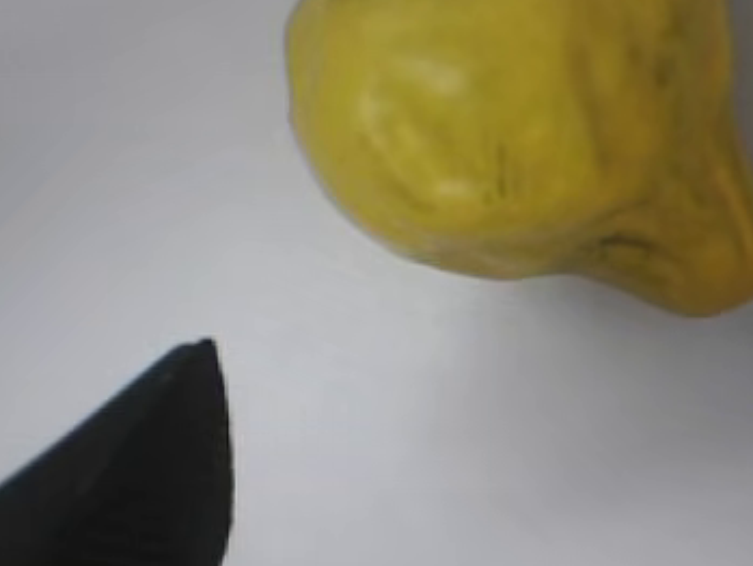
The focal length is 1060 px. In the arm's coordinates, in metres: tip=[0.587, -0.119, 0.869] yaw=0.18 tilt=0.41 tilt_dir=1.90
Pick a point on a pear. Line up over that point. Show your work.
Pear: at (523, 65)
Spot straight below the gripper: (536, 305)
Gap right in the picture ~ 0.000 m
Gap up in the picture ~ 0.040 m
Picture right, in the arm's axes = (cos(yaw), sin(yaw)) = (cos(0.18), sin(0.18)) = (0.984, 0.179)
Picture up, in the arm's axes = (-sin(yaw), cos(yaw)) = (-0.179, 0.984)
Move = gap right * picture right + gap up * picture up = 0.000 * (0.984, 0.179) + 0.040 * (-0.179, 0.984) = (-0.007, 0.039) m
Goal = tip + move = (0.587, -0.119) + (-0.007, 0.039) = (0.580, -0.080) m
Distance to move = sqrt((-0.007)**2 + 0.039**2) = 0.040 m
Lined up already (within 0.02 m)? 0.040 >= 0.02, so no
